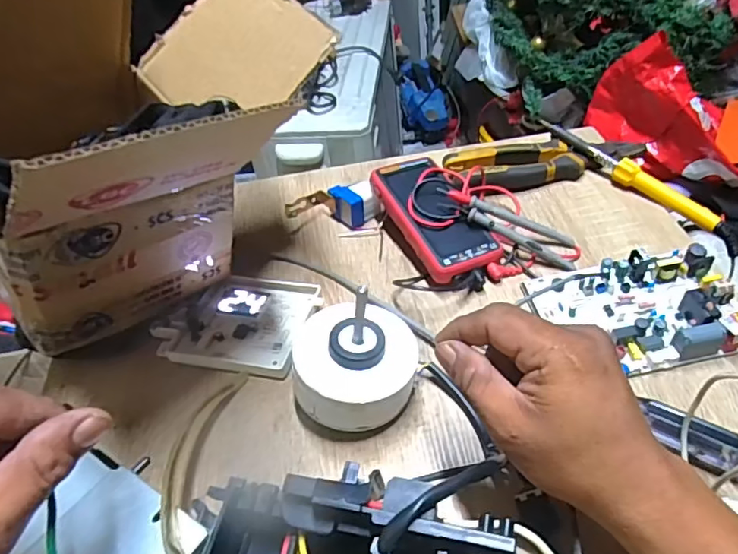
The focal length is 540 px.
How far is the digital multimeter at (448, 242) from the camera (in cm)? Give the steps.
Edges: (399, 163), (469, 273)
Real size ≈ 12.8 cm
Size in pixels = sqrt((469 - 399)^2 + (273 - 163)^2) = 130 px
Depth = focal length * real size / size in pixels = 540 * 12.8 / 130 = 53.2 cm
